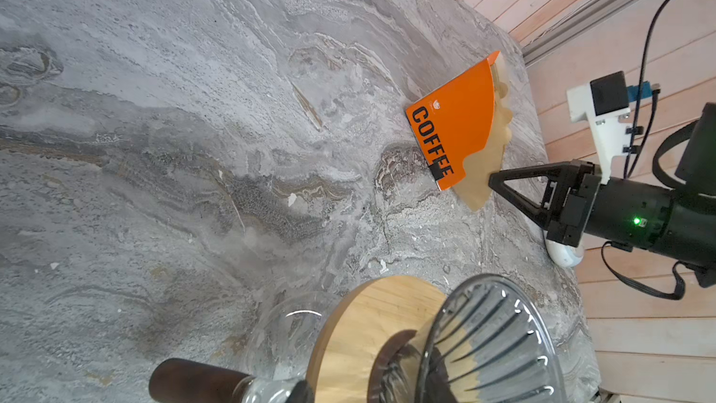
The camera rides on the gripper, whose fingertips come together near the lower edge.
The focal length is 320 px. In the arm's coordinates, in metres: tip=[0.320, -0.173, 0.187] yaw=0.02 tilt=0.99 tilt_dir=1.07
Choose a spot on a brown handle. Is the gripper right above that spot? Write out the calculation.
Brown handle: at (198, 385)
Going straight down, the gripper lands at: (263, 374)
Error right in the image: about -0.022 m
Error up in the image: about -0.005 m
Image right, in the arm's axes = (cos(yaw), sin(yaw)) = (cos(0.02), sin(0.02)) = (1.000, 0.020)
Image up, in the arm's axes = (-sin(yaw), cos(yaw)) = (-0.020, 1.000)
Move = error right * image right + error up * image up = -0.022 * (1.000, 0.020) + (-0.005) * (-0.020, 1.000) = (-0.022, -0.005) m
Goal = tip + move = (0.320, -0.173) + (-0.022, -0.005) = (0.298, -0.178) m
Length of the move = sqrt((-0.022)^2 + (-0.005)^2) = 0.023 m
Lined up (within 0.02 m)? 0.023 >= 0.02, so no
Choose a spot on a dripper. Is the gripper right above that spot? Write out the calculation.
Dripper: at (505, 364)
Going straight down, the gripper lands at: (263, 374)
Error right in the image: about 0.108 m
Error up in the image: about 0.002 m
Image right, in the arm's axes = (cos(yaw), sin(yaw)) = (cos(0.02), sin(0.02)) = (1.000, 0.020)
Image up, in the arm's axes = (-sin(yaw), cos(yaw)) = (-0.020, 1.000)
Move = error right * image right + error up * image up = 0.108 * (1.000, 0.020) + 0.002 * (-0.020, 1.000) = (0.108, 0.004) m
Goal = tip + move = (0.320, -0.173) + (0.108, 0.004) = (0.428, -0.169) m
Length of the move = sqrt(0.108^2 + 0.004^2) = 0.108 m
Lined up (within 0.02 m)? 0.108 >= 0.02, so no
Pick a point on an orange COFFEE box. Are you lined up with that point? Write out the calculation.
Orange COFFEE box: at (455, 125)
Going straight down, the gripper lands at: (263, 374)
Error right in the image: about 0.223 m
Error up in the image: about 0.239 m
Image right, in the arm's axes = (cos(yaw), sin(yaw)) = (cos(0.02), sin(0.02)) = (1.000, 0.020)
Image up, in the arm's axes = (-sin(yaw), cos(yaw)) = (-0.020, 1.000)
Move = error right * image right + error up * image up = 0.223 * (1.000, 0.020) + 0.239 * (-0.020, 1.000) = (0.218, 0.243) m
Goal = tip + move = (0.320, -0.173) + (0.218, 0.243) = (0.538, 0.070) m
Length of the move = sqrt(0.218^2 + 0.243^2) = 0.326 m
Lined up (within 0.02 m)? 0.326 >= 0.02, so no
